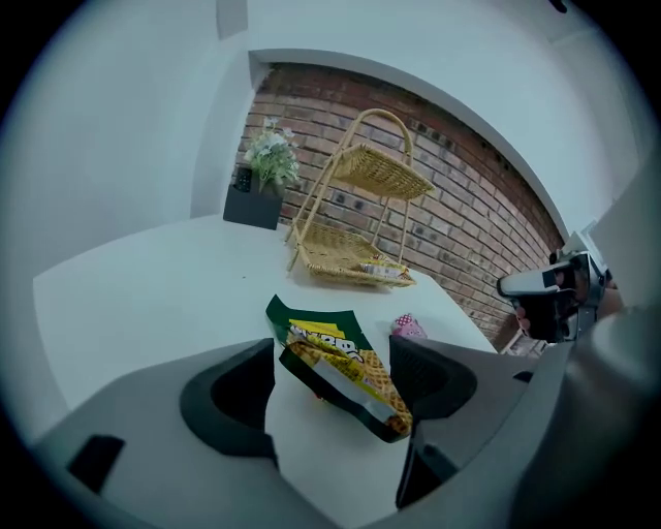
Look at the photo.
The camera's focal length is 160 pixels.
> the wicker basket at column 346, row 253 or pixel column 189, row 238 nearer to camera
Pixel column 189, row 238 is closer.
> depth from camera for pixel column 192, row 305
Close to 135 millimeters.
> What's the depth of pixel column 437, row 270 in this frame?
Roughly 682 millimeters.
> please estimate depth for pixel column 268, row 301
Pixel column 268, row 301 sits about 189 millimeters away.
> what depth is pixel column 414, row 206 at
About 588 millimeters from the camera.
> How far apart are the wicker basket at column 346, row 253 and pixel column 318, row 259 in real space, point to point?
Close to 108 millimeters.
